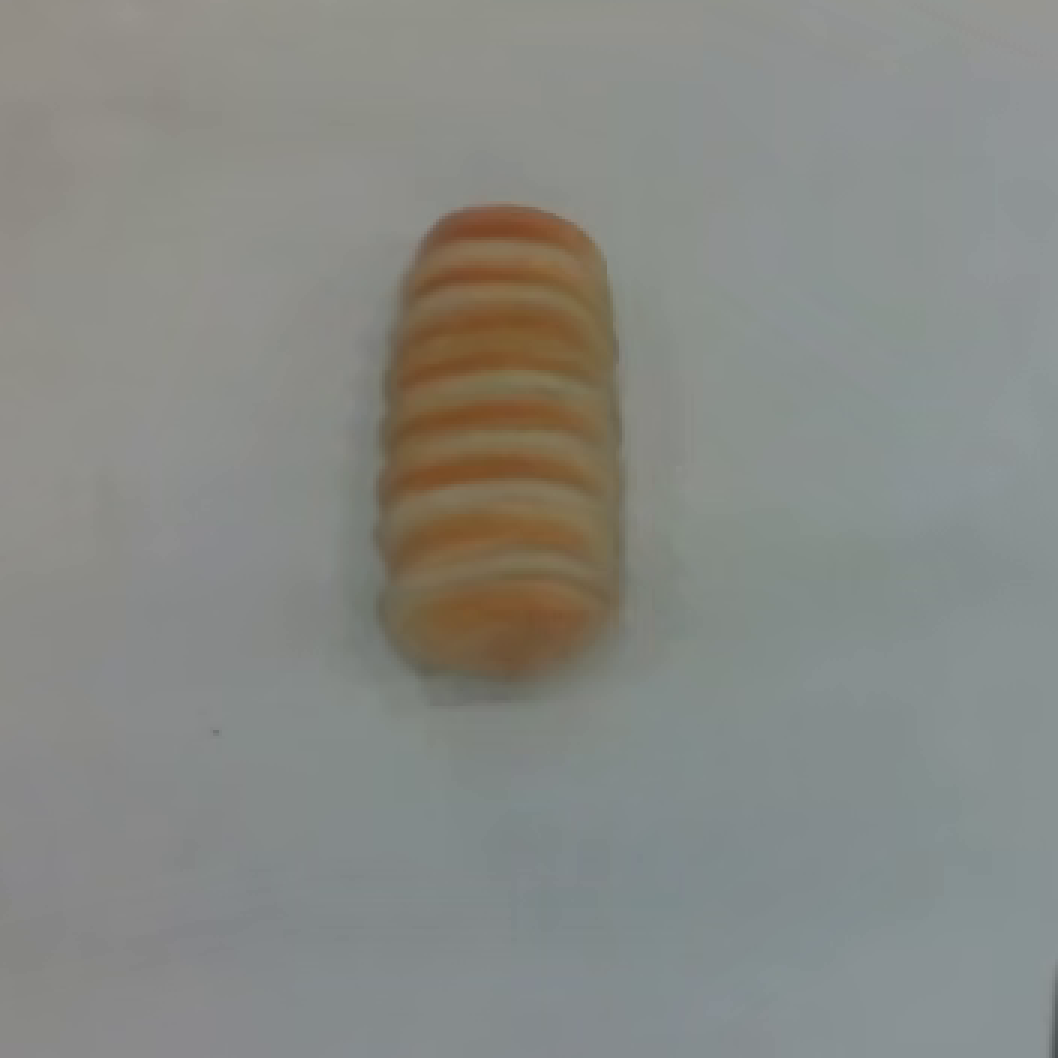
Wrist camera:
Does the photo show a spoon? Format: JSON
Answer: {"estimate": false}
